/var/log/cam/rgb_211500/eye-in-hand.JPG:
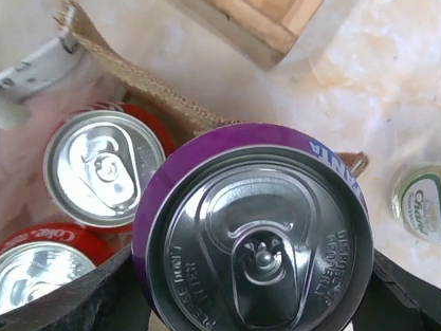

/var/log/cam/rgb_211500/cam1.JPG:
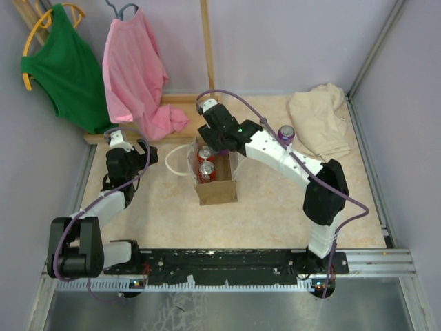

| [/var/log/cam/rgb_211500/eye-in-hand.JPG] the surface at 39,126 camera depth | 8 in |
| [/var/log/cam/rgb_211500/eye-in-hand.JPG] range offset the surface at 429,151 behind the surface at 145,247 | 9 in |
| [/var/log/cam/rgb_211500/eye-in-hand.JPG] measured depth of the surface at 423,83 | 13 in |
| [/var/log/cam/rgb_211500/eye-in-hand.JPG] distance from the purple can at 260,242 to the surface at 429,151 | 12 in |
